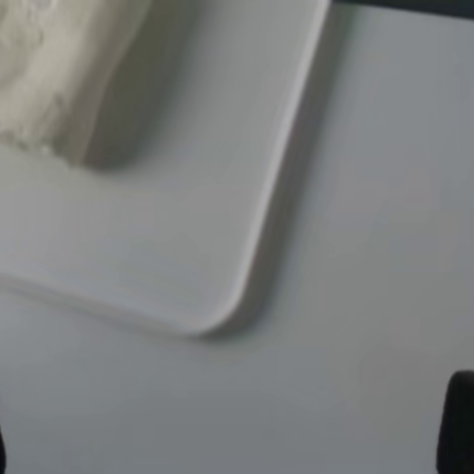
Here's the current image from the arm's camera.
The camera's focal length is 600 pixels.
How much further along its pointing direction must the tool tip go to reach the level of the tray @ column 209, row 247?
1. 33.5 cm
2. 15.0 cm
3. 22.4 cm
3. 22.4 cm
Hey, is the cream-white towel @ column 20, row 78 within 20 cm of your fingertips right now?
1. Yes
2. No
2. No
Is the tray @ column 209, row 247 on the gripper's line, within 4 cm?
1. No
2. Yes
1. No
